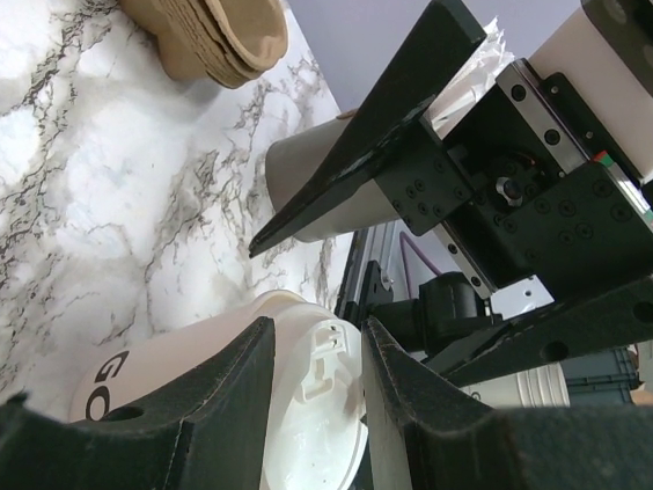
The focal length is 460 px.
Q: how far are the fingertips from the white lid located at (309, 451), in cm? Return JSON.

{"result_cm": 5.5}

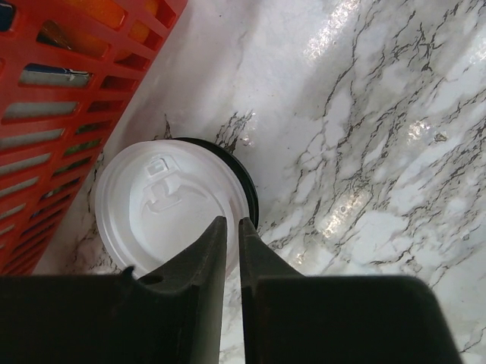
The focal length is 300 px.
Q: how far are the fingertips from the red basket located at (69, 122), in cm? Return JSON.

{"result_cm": 8.9}

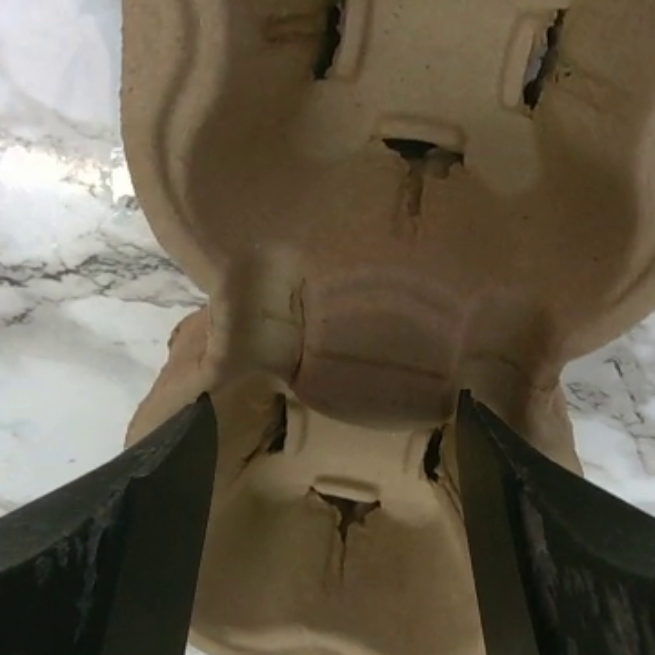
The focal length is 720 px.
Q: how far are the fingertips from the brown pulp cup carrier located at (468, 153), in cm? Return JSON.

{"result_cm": 6.5}

